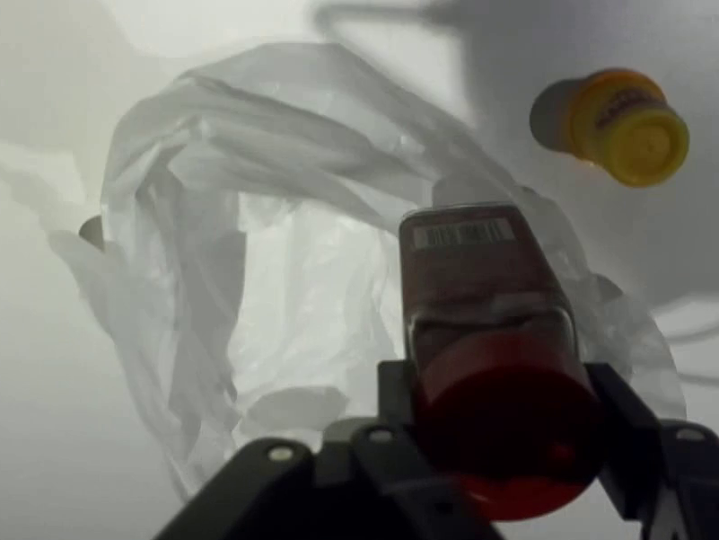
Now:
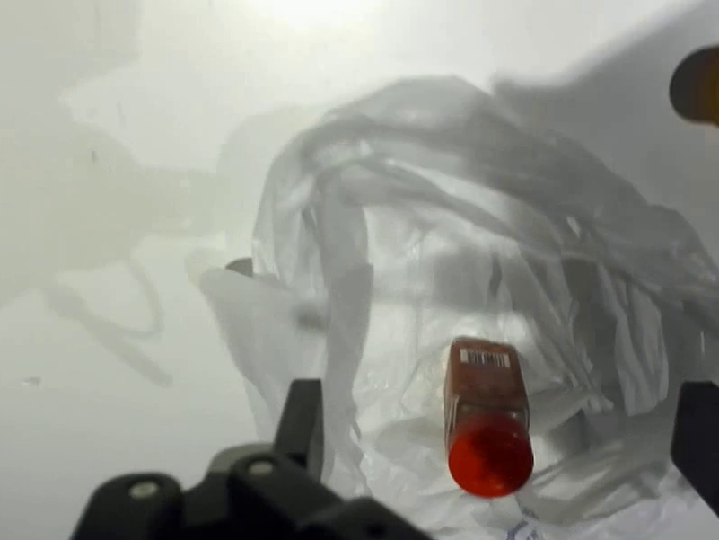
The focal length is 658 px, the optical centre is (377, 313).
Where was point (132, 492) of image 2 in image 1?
on the gripper
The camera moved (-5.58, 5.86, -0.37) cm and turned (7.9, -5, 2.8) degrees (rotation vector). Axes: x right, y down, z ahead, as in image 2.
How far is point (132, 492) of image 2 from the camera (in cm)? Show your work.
Same point in image 1: it moves with the camera, so can't triangulate
Depth by eye ≈ 10.5 cm
